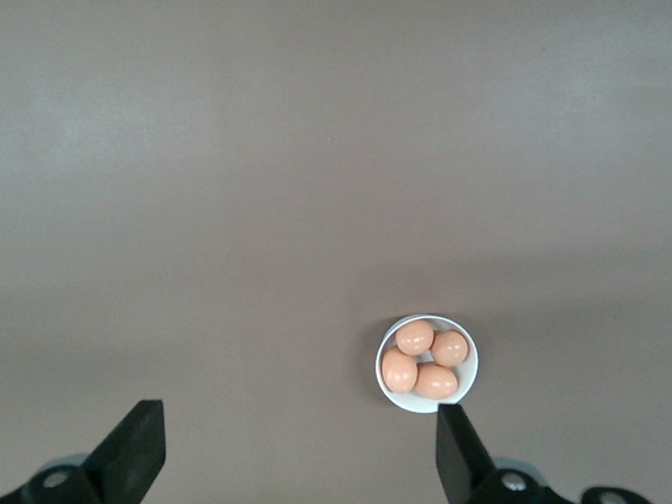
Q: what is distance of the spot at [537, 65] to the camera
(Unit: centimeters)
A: I'd say 53.0 cm.
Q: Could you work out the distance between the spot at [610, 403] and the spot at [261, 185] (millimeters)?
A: Just about 525 mm.
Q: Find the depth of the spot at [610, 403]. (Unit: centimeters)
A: I'd say 60.1 cm.
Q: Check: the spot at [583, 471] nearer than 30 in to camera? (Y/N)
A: Y
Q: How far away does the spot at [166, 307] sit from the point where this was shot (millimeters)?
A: That's 565 mm.
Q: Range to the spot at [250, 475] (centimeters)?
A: Approximately 60.4 cm.
